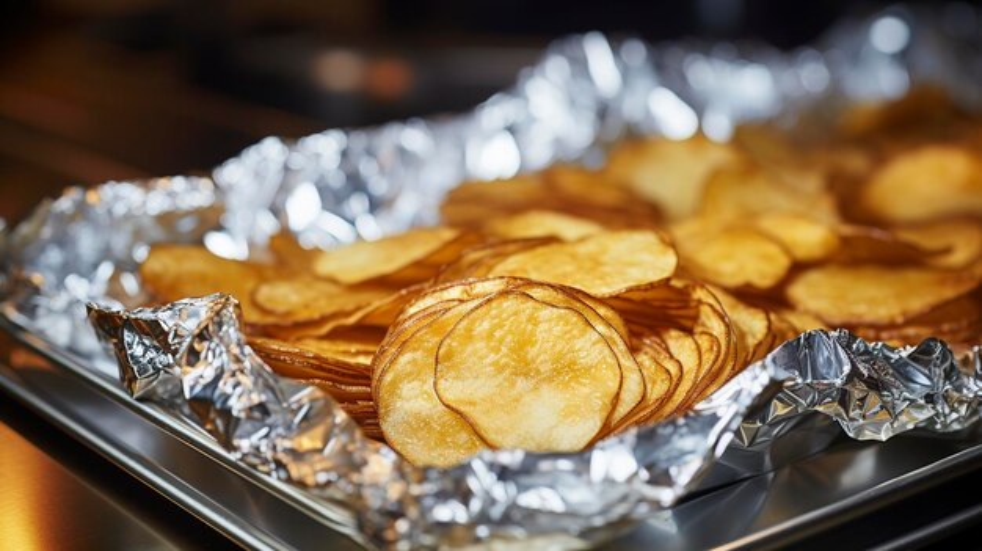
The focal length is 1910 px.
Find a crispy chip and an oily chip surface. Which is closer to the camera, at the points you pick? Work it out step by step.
Crispy chip: pixel (596, 262), depth ~ 61.2 cm
Oily chip surface: pixel (527, 374), depth ~ 55.1 cm
Compare the depths: 55.1 < 61.2
Answer: oily chip surface
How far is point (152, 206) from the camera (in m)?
0.725
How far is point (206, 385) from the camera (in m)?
0.545
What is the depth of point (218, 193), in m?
0.757
